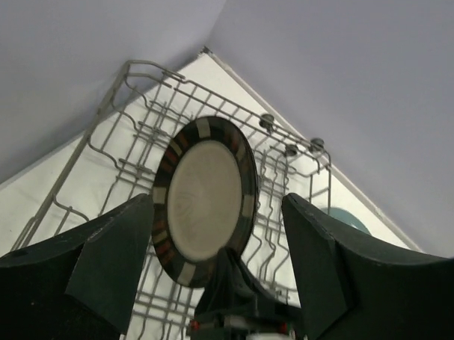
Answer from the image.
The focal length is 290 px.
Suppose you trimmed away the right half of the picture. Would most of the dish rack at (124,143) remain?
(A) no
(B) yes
(B)
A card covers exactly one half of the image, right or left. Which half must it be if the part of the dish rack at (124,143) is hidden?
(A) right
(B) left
(B)
